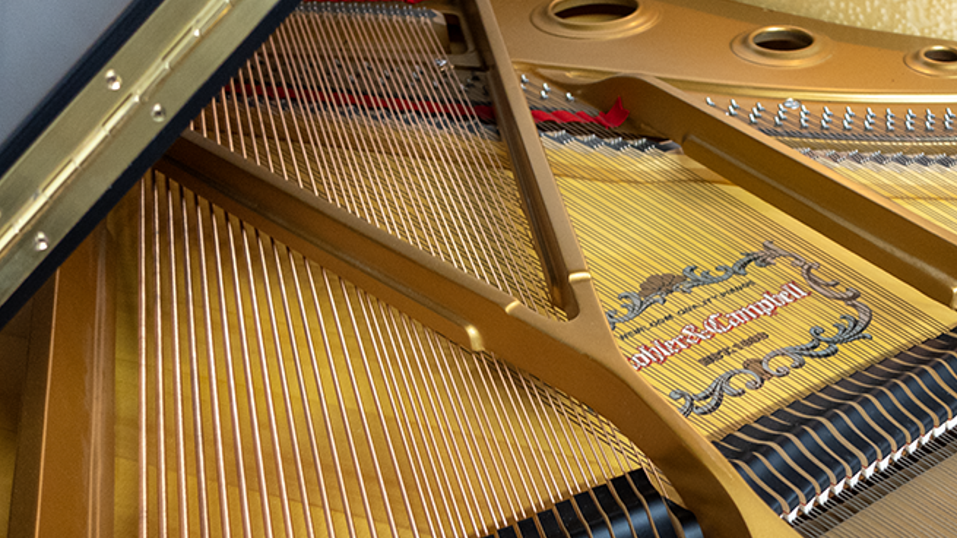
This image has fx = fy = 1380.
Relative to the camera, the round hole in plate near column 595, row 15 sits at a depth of 142.9 centimetres.
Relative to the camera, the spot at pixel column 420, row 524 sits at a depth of 82.4 centimetres.
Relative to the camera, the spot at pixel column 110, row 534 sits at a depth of 79.3 centimetres.
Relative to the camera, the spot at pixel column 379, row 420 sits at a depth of 88.7 centimetres.
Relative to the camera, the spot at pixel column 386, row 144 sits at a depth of 112.6 centimetres.
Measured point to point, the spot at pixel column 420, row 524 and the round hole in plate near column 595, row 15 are 77.9 centimetres apart.
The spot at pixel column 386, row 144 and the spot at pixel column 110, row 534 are 45.2 centimetres apart.
